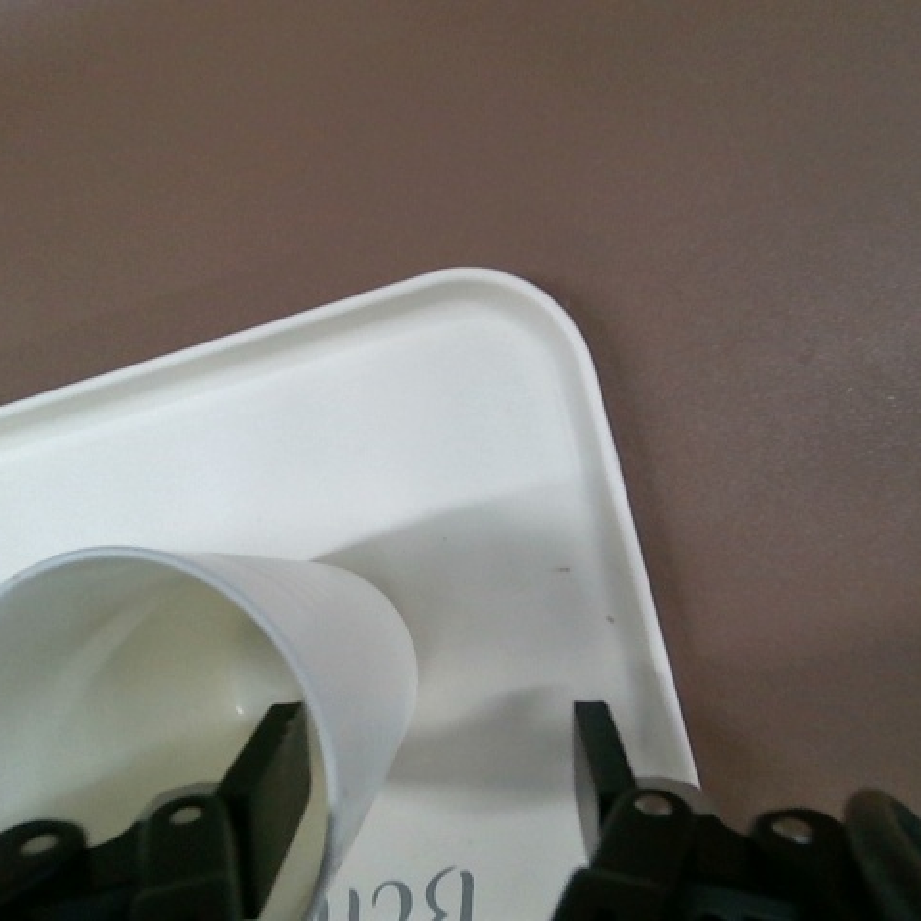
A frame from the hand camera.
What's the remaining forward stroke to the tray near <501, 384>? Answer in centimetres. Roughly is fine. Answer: 4
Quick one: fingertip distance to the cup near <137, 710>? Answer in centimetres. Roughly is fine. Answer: 7
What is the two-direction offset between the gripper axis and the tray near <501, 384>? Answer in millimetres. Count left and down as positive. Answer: [-15, -76]
